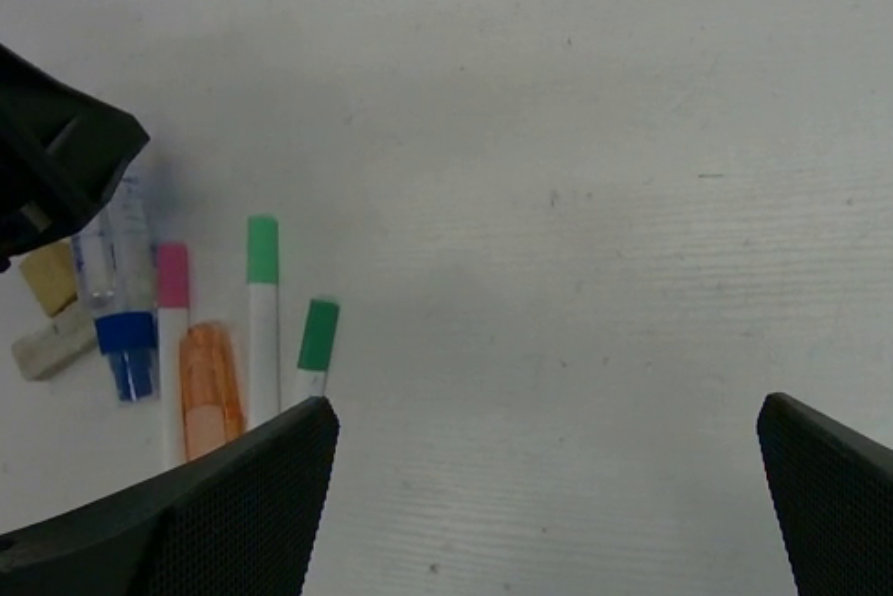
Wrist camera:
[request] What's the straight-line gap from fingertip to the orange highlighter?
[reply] 222 mm.
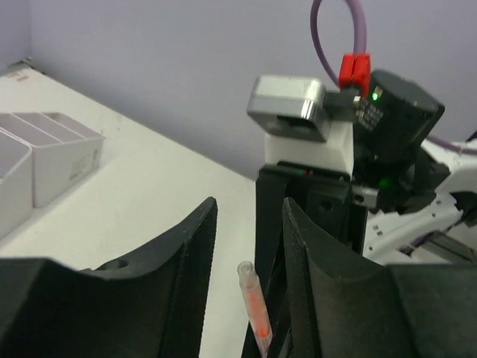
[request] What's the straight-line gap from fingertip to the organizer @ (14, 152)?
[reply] 411 mm.
